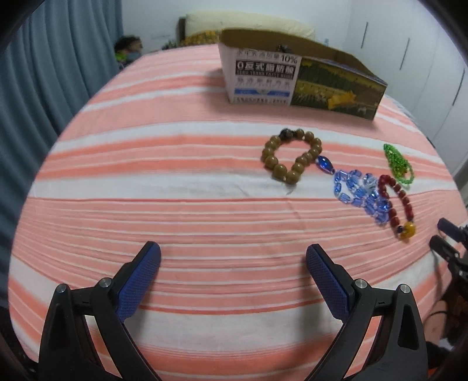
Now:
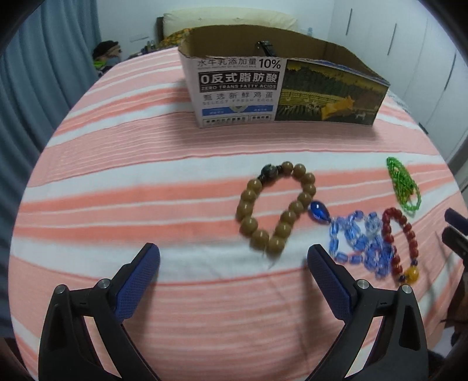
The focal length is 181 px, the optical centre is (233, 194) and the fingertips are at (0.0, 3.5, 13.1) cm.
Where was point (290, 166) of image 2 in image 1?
[302, 133]
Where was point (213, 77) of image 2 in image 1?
[247, 64]
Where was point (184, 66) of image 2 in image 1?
[222, 55]
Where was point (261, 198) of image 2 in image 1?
[280, 150]
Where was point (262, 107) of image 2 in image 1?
[281, 93]
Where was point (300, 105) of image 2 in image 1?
[311, 94]
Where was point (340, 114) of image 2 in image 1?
[344, 106]
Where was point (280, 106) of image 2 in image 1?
[295, 94]
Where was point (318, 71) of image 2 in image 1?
[325, 68]
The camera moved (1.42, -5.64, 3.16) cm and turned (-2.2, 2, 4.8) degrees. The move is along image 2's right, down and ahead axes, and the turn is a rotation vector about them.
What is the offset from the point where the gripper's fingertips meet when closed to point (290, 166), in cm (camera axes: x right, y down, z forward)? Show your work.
In image 1: (302, 133)
Lens distortion: too large to triangulate
Depth ≈ 14.6 cm
Right of the camera ≈ 4.8 cm
Down from the camera ≈ -2.3 cm
From the fingertips = (right, down, depth) - fingertips = (4.8, -2.3, 14.6) - (0.0, 3.5, 13.1) = (4.8, -5.8, 1.5) cm
Between the fingers? no
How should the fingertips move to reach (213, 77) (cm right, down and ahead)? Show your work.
In image 1: (247, 64)
Lens distortion: too large to triangulate
Depth ≈ 13.7 cm
Right of the camera ≈ -1.7 cm
Down from the camera ≈ -10.4 cm
From the fingertips = (right, down, depth) - fingertips = (-1.7, -10.4, 13.7) - (0.0, 3.5, 13.1) = (-1.7, -13.9, 0.6) cm
Between the fingers? no
